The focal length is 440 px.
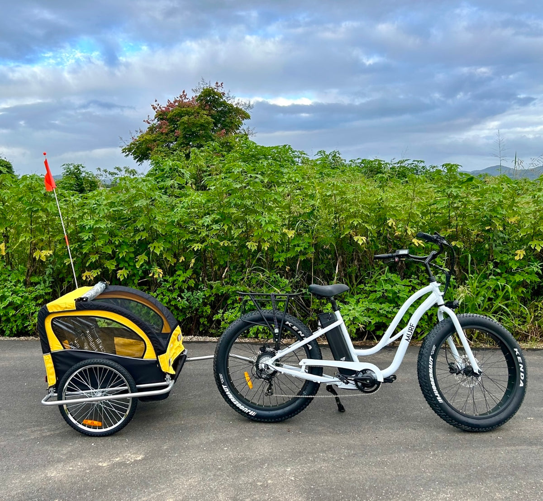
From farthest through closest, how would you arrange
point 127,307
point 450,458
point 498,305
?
point 498,305, point 127,307, point 450,458

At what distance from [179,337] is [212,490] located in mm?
1367

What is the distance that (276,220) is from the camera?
5.09m

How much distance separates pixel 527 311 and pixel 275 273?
9.73ft

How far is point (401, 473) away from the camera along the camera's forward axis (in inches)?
106

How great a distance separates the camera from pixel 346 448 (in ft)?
9.76

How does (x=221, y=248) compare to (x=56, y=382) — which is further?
(x=221, y=248)

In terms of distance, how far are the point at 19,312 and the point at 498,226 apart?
5.91 meters

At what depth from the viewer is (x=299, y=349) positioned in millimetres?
3480

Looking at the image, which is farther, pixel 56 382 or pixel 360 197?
pixel 360 197

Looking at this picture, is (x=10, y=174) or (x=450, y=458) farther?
(x=10, y=174)

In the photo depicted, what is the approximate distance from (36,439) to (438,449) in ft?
9.28

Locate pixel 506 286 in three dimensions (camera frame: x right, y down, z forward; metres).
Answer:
(2.71, 0.41, 5.02)

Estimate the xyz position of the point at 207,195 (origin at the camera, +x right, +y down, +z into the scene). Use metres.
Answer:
(-0.76, -0.65, 5.18)

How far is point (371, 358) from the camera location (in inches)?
180

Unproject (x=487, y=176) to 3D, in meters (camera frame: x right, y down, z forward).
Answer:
(3.31, -1.13, 6.69)

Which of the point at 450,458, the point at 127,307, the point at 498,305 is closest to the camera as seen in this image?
the point at 450,458

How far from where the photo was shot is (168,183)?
560cm

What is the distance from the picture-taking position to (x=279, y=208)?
207 inches

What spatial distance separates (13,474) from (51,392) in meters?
0.59

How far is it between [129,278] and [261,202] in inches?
74.8

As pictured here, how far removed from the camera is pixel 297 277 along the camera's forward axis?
5363 mm

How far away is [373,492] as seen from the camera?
2512 millimetres
